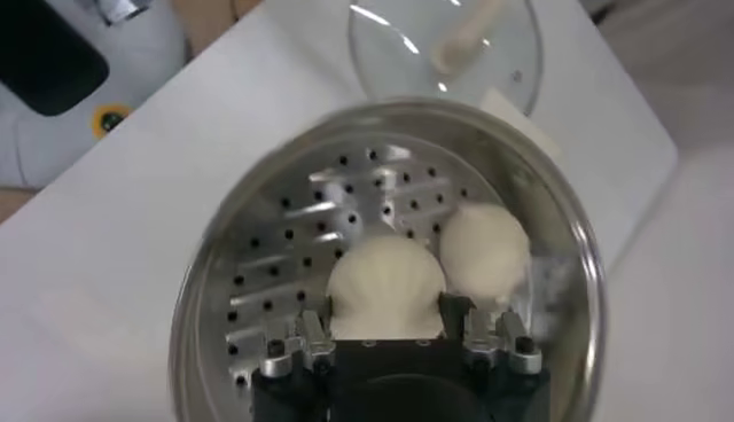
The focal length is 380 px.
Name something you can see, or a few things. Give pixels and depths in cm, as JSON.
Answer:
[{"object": "smooth cream-white baozi", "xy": [387, 286], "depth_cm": 22.4}]

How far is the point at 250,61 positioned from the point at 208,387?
32.6cm

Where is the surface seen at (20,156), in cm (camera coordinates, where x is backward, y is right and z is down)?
(-76.3, -71.3, -12.5)

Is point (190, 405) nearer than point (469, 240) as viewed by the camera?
Yes

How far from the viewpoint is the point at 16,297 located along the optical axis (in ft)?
1.108

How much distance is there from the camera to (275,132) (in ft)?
1.364

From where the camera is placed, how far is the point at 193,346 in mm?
220

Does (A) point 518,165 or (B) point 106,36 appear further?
(B) point 106,36

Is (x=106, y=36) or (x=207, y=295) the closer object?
(x=207, y=295)

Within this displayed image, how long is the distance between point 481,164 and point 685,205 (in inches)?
18.56

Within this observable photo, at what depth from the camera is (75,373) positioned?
351 millimetres

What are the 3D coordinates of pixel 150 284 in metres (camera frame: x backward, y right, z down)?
(-0.373, -0.218, 0.067)

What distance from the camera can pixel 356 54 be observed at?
17.62 inches

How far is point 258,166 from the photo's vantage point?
20.6 cm

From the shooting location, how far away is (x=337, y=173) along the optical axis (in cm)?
28.6

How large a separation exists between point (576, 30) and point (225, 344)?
62.9 centimetres

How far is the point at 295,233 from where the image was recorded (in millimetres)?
275

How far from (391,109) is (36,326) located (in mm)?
373
